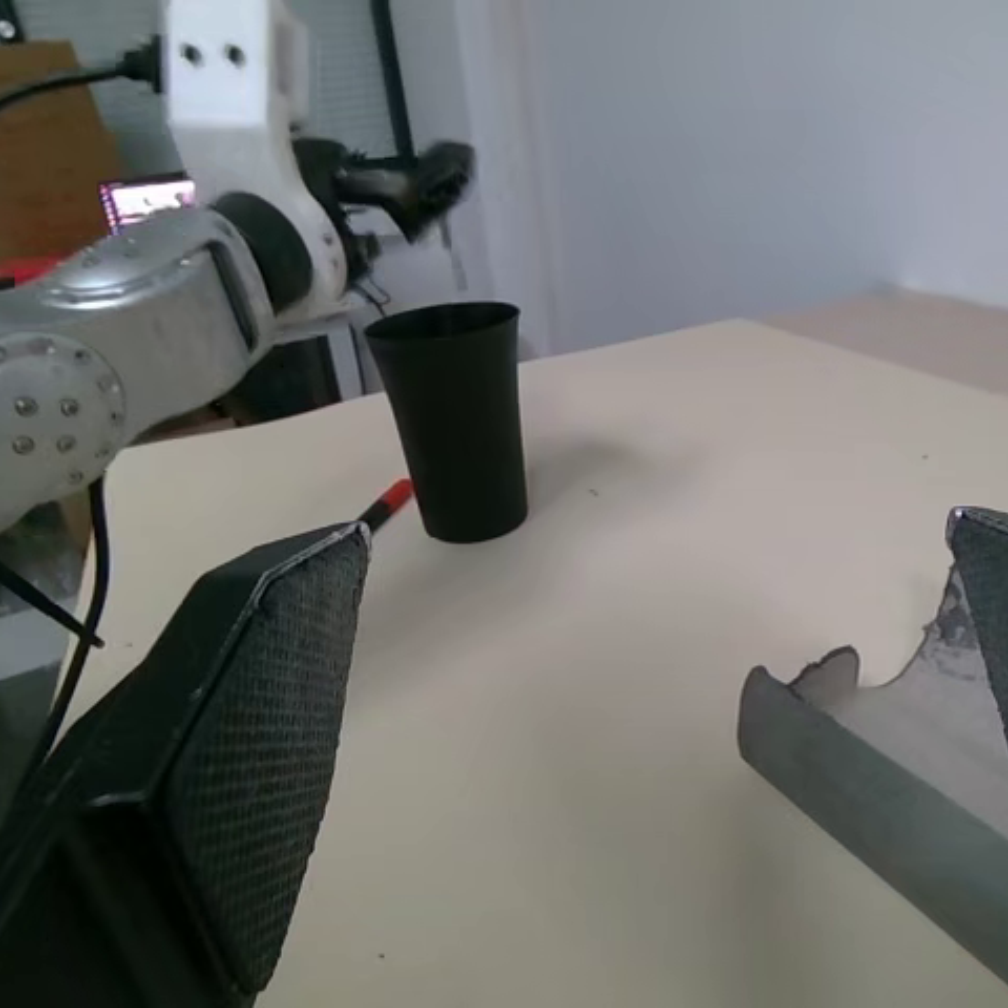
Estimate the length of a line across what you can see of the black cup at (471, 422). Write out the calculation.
Actual size ≈ 6.3 cm
Edges: (397, 425), (518, 421)
Size in pixels = √((518 − 397)² + (425 − 421)²) = 121 px
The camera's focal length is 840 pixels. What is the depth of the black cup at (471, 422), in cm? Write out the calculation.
Depth = focal length × actual size / size in pixels = 840 × 6.3 / 121 = 43.7 cm
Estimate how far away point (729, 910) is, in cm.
23.8
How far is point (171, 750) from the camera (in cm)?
5.7
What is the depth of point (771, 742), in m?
0.267
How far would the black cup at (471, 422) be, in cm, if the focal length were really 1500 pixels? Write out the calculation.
Depth = focal length × actual size / size in pixels = 1500 × 6.3 / 121 = 78.1 cm
